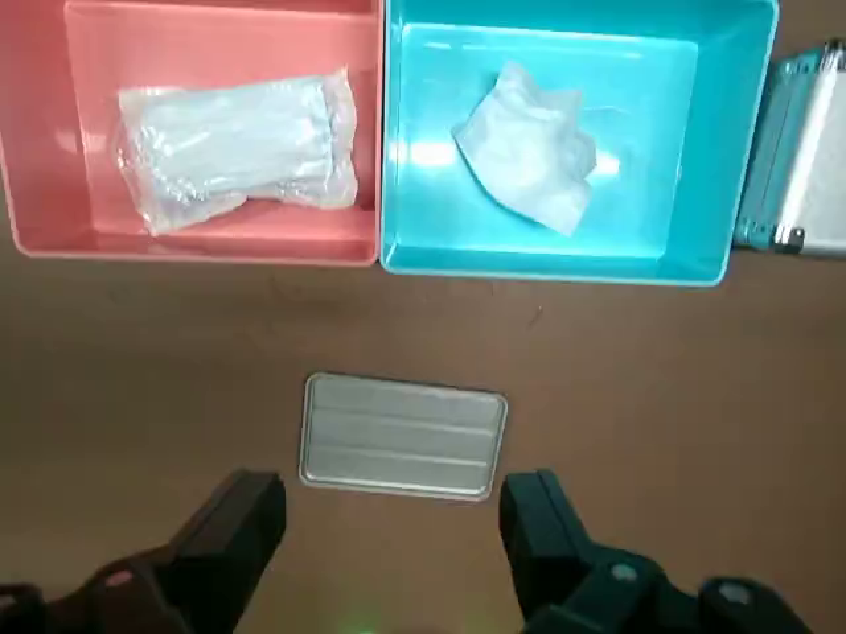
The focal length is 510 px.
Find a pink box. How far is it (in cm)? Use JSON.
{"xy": [40, 145], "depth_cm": 46.0}
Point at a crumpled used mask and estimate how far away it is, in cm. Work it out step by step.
Location: (529, 145)
Edge pixels: (468, 116), (590, 173)
Size in pixels = √((590 − 468)² + (173 − 116)²) = 135 px
Real size ≈ 13.4 cm
Distance = focal length × real size / size in pixels = 510 × 13.4 / 135 = 50.6 cm
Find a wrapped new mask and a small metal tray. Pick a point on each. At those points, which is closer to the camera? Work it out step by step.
Wrapped new mask: pixel (237, 148), depth ≈ 48.6 cm
Small metal tray: pixel (403, 436), depth ≈ 61.5 cm
Depths: 48.6 < 61.5
Closer to the camera: wrapped new mask
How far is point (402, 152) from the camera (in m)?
0.530
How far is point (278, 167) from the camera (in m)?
0.491
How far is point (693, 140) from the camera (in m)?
0.518
